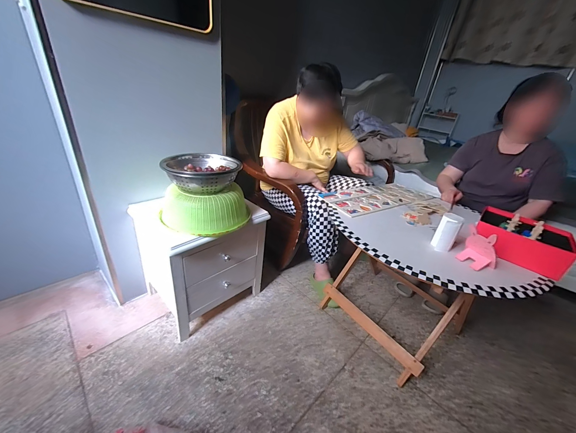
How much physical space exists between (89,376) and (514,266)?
150.4 cm

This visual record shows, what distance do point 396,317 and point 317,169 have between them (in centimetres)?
89.4

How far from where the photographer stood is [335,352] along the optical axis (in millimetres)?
1082

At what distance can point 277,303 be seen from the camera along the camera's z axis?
127.8 centimetres

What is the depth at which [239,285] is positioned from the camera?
1.17 meters

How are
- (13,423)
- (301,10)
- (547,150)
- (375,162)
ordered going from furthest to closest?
(375,162) > (301,10) > (547,150) > (13,423)

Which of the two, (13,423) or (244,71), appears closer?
(13,423)

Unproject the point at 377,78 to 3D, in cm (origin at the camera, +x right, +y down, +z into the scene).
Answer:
(86.7, -133.8, 243.0)

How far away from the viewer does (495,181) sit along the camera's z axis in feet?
4.33

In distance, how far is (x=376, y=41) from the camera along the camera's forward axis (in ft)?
7.32

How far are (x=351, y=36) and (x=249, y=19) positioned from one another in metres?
1.34

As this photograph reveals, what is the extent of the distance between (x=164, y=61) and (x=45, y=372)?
1309mm

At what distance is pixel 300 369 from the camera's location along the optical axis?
3.307ft

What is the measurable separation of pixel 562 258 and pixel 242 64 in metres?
1.45

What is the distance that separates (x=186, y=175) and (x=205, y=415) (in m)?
0.81

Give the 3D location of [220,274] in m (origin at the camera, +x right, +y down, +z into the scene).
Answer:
(-0.283, 0.244, 1.048)

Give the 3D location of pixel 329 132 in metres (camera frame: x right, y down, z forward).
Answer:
(0.229, -0.465, 1.390)

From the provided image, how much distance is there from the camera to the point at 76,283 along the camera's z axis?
1.25 metres

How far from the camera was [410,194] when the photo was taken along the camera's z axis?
50.40 inches

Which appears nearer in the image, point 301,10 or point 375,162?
point 301,10

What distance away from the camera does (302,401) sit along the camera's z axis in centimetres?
90.8

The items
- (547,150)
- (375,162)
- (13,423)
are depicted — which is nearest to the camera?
(13,423)

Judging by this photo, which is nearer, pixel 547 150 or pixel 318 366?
pixel 318 366
